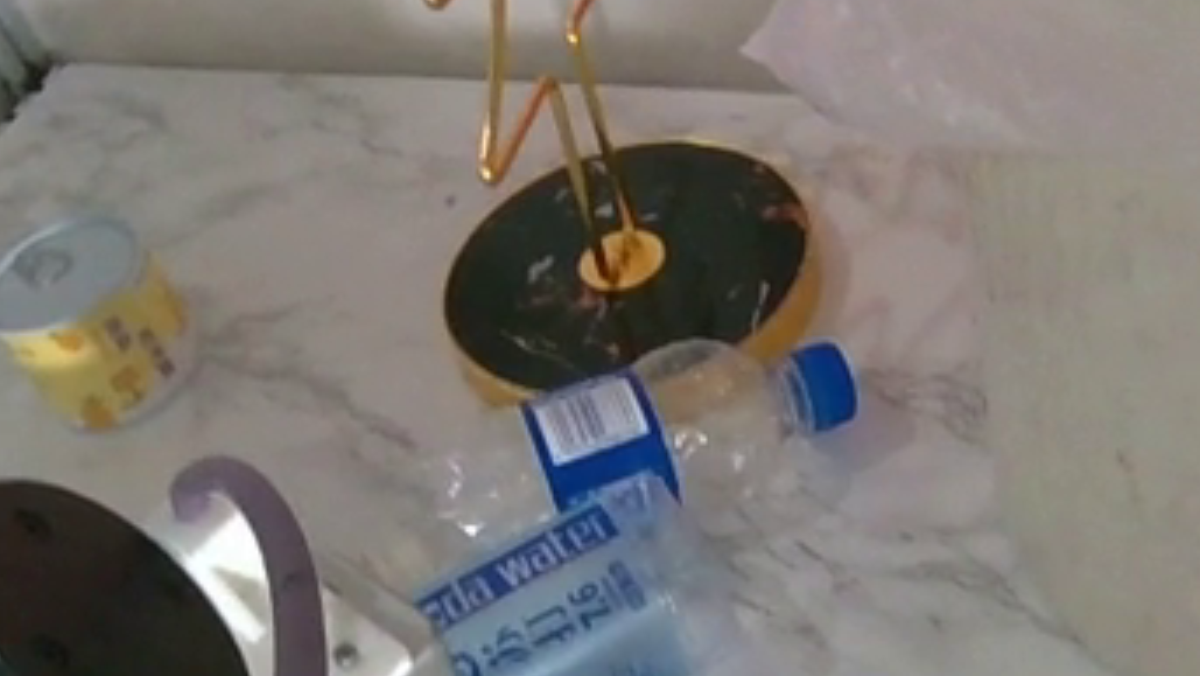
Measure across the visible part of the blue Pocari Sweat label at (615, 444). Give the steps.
Actual span ≈ 4.0 cm
Endpoints: (543, 468), (659, 430)
Span in pixels = √((659 − 543)² + (468 − 430)²) = 122 px
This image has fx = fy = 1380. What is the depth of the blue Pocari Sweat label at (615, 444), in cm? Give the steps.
Depth = focal length × actual span ÷ span in pixels = 1380 × 4.0 ÷ 122 = 45.2 cm
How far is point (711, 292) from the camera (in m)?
0.533
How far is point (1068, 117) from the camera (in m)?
0.253
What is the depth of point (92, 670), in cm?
19.9
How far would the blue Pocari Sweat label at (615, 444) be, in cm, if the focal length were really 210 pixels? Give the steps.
Depth = focal length × actual span ÷ span in pixels = 210 × 4.0 ÷ 122 = 6.9 cm
